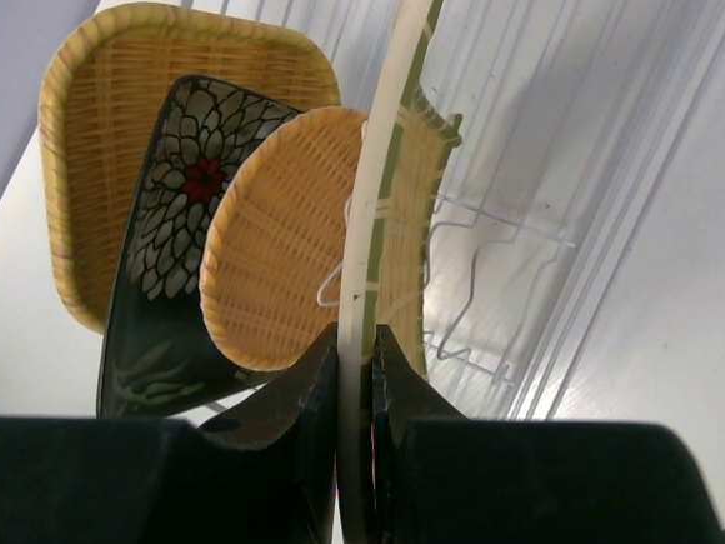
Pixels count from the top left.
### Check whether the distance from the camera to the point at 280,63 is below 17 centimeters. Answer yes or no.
no

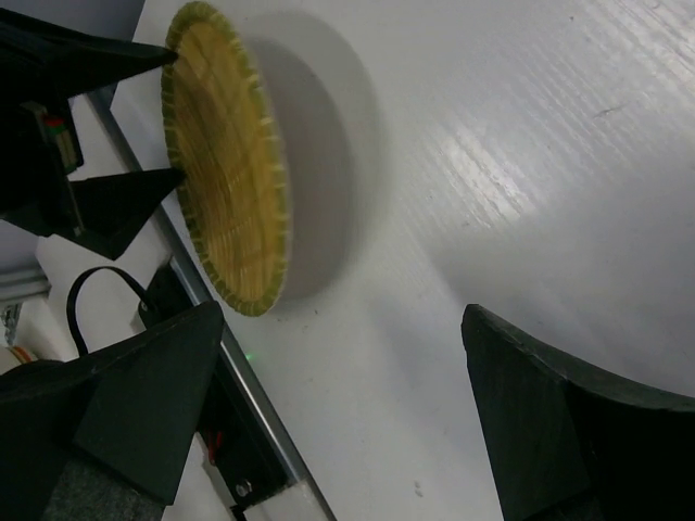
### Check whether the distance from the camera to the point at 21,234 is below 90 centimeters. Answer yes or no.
yes

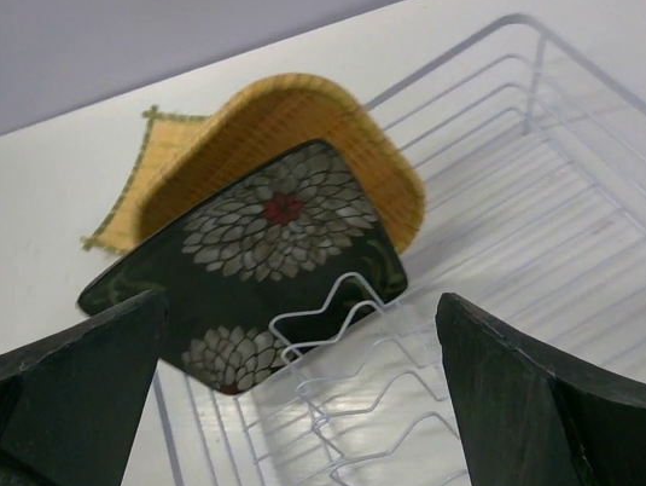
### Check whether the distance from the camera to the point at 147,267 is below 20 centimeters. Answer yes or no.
no

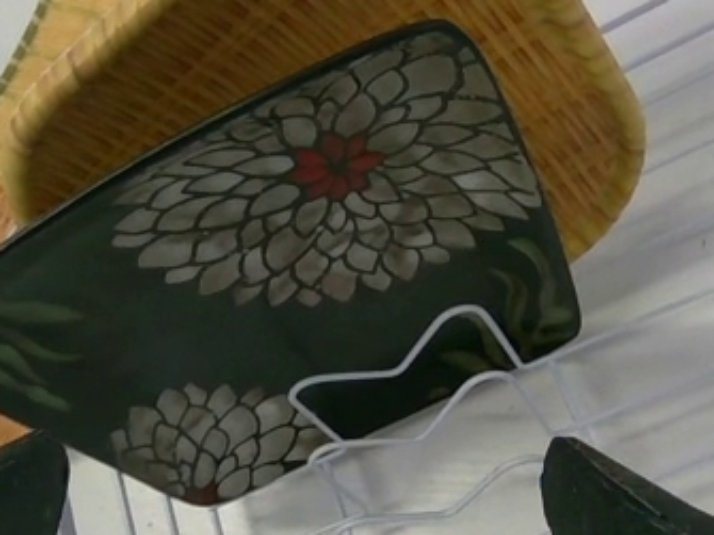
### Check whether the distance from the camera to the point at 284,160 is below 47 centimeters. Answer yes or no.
yes

